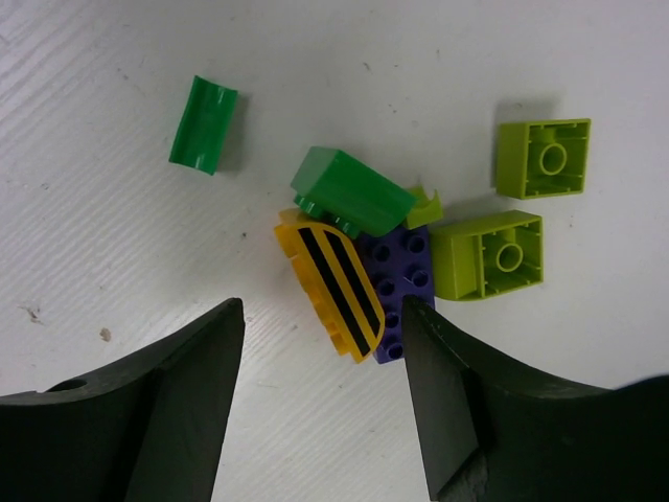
If the image were flipped vertically, which would be further left, the purple brick @ (395, 258) or the lime green lego brick @ (541, 156)? the purple brick
Would a small pan to the right move the lime green lego brick @ (541, 156) closer to the edge of the picture? no
